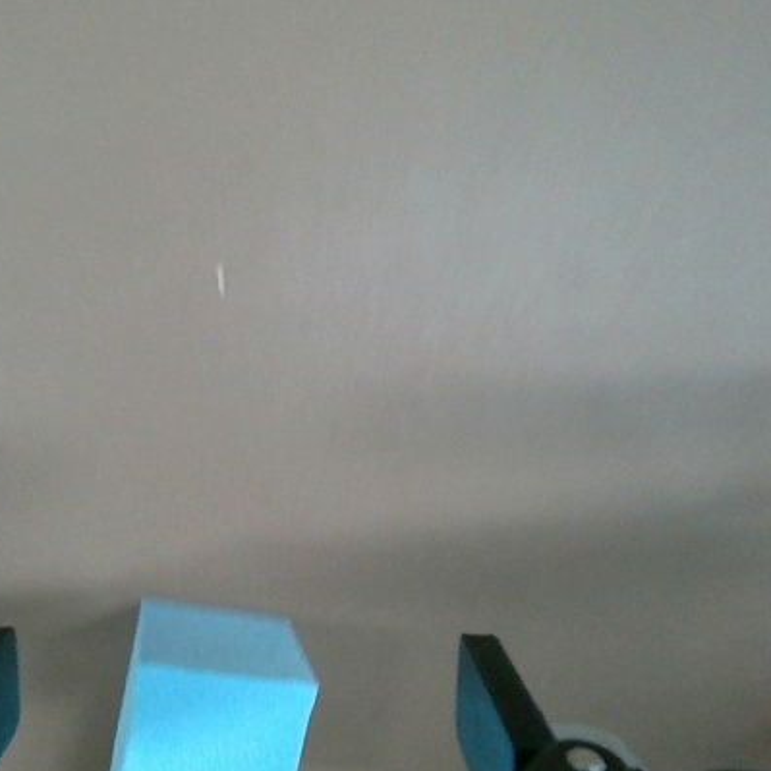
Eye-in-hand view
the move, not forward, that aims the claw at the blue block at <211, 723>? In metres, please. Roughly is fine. 0.01 m to the left and 0.04 m down
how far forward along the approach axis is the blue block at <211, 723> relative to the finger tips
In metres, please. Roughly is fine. 0.05 m
